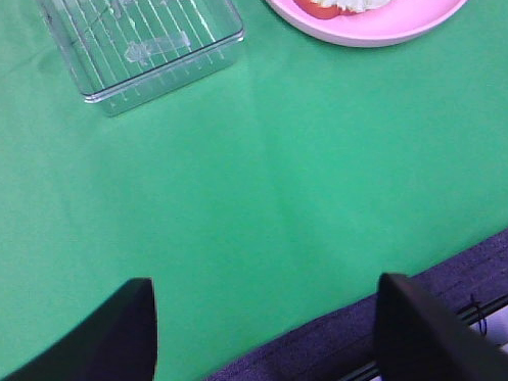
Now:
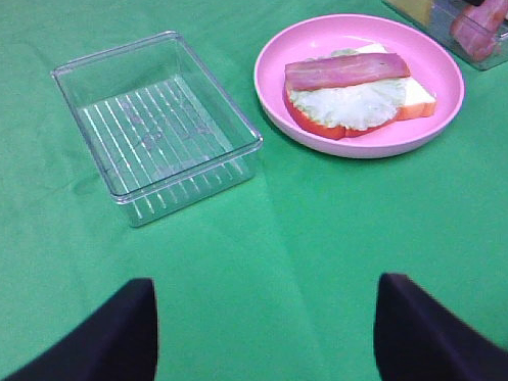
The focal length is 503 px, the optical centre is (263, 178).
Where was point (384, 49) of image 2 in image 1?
out of view
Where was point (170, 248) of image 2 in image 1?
[147, 142]
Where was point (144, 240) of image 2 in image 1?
[120, 131]
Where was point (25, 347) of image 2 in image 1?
[8, 240]
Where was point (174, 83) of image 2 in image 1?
out of view
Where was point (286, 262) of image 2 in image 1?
[266, 163]
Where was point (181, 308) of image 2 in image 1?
[160, 208]
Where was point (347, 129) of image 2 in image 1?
[343, 10]
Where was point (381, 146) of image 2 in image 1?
[381, 38]
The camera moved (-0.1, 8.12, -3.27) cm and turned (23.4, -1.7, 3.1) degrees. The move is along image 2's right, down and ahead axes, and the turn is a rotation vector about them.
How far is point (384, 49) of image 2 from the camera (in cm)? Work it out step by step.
Match in image 1: out of view, so can't triangulate
Depth ≈ 55.7 cm
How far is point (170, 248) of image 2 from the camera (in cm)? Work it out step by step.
Match in image 1: (147, 142)
Lens distortion: small
With the camera's turn undone = (147, 142) rotated by (-23.4, 1.7, -3.1) degrees = (160, 360)
Disparity in y = 360 - 248 = 112 px
Pixels from centre = 360 - 178 = 182 px
Depth = (focal length * move down - pixels from centre * move ahead) / disparity = (503 * 8.12 - 182 * (-3.27)) / 112 = (4084.36 - (-595.14)) / 112 = 4679.5 / 112 = 41.8 cm
